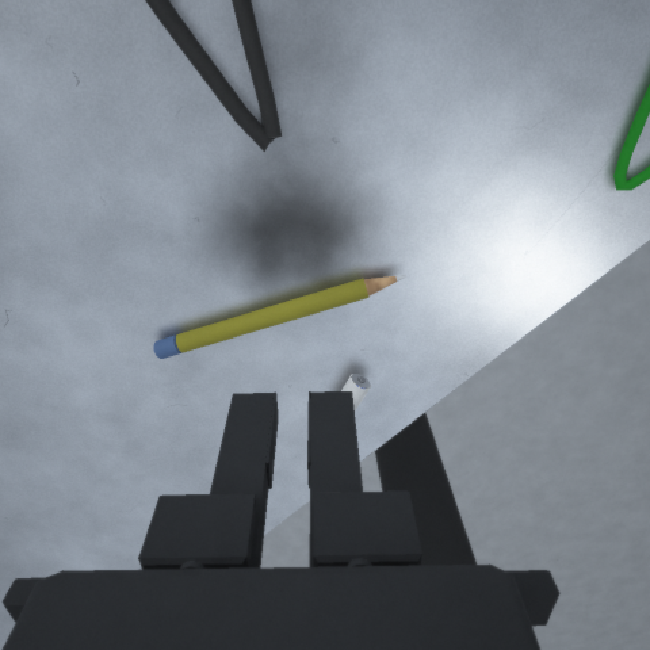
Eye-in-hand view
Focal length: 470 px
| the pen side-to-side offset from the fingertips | left 10 mm |
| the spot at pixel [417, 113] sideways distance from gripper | right 43 mm |
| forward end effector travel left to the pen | 41 mm |
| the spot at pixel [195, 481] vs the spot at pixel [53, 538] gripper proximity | the spot at pixel [195, 481] |
